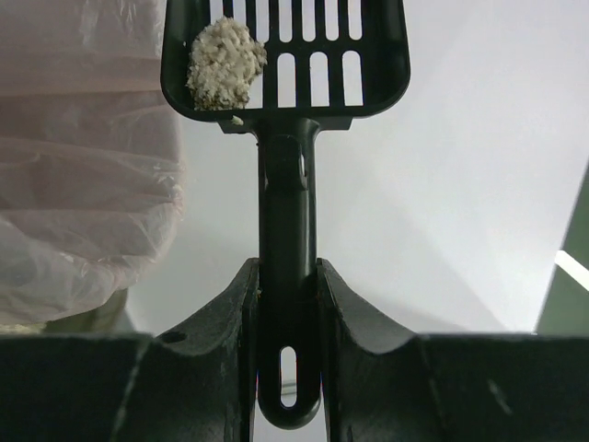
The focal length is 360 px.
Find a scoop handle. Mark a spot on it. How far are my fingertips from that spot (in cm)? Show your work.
Where the fingertips would meet: at (287, 265), depth ≈ 14.9 cm
Scoop handle: at (289, 312), depth ≈ 12.9 cm
Forward = object depth - fingertip depth = 12.9 - 14.9 = -2.0 cm
Right of the fingertips ≈ 0.1 cm
Down from the fingertips ≈ 1.4 cm
Distance = √(forward² + right² + down²) = √((-2.0)² + 0.1² + 1.4²) = 2.4 cm
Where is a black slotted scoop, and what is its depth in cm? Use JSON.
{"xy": [285, 131], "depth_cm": 13.9}
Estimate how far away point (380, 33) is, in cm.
15.9
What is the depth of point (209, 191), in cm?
63.8
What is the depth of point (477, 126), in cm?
62.9
